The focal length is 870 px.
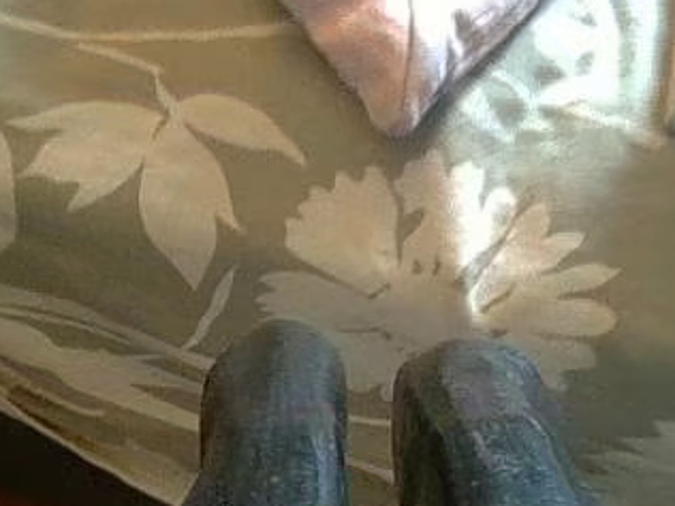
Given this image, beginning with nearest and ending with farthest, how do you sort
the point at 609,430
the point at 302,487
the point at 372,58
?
the point at 302,487 < the point at 372,58 < the point at 609,430

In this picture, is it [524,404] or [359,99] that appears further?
[359,99]

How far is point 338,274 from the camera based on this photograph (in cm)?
27.2

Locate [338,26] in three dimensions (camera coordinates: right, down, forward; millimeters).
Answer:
(0, -64, 252)

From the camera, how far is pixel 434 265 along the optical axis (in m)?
0.267

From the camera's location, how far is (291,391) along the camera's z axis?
3.20 inches

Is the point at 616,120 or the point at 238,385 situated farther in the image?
the point at 616,120

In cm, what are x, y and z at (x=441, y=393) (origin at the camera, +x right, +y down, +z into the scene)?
(0.9, 1.3, 7.8)

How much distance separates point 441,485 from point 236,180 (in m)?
0.209

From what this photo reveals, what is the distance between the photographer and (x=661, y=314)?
26.4cm

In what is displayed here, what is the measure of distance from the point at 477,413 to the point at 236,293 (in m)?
0.217

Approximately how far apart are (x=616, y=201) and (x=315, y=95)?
97 millimetres

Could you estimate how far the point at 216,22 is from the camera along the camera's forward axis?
27.5 centimetres

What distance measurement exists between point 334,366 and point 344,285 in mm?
182

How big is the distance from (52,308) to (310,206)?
115 mm

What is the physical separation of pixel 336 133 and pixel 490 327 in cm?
7.6

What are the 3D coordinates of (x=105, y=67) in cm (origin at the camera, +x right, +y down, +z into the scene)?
(-7.3, -5.8, 27.5)

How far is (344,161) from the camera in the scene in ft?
0.880

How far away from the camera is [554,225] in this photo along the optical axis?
0.267 metres

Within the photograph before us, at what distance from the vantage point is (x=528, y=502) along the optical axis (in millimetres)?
62

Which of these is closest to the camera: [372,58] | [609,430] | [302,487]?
[302,487]

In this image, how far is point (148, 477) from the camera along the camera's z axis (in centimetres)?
39.9

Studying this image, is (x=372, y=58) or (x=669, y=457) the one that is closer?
(x=372, y=58)
